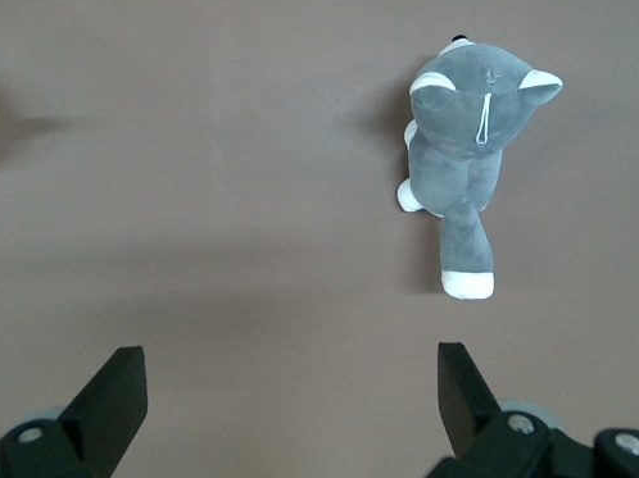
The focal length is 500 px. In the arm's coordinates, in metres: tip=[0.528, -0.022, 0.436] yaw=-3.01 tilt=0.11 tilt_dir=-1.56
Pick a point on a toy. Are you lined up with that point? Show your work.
Toy: pixel (474, 96)
Spot straight below the gripper: (308, 220)
Offset right in the image ≈ 0.154 m
Offset up in the image ≈ 0.127 m
Image right, in the arm's axes = (cos(yaw), sin(yaw)) = (cos(-3.01), sin(-3.01)) = (-0.991, -0.131)
Image up, in the arm's axes = (-sin(yaw), cos(yaw)) = (0.131, -0.991)
Move = offset right × image right + offset up × image up = 0.154 × (-0.991, -0.131) + 0.127 × (0.131, -0.991) = (-0.136, -0.146) m
New position = tip + move = (0.528, -0.022) + (-0.136, -0.146) = (0.392, -0.168) m
Length of the move = √((-0.136)² + (-0.146)²) = 0.200 m
Lined up (within 0.02 m)? 0.200 ≥ 0.02, so no
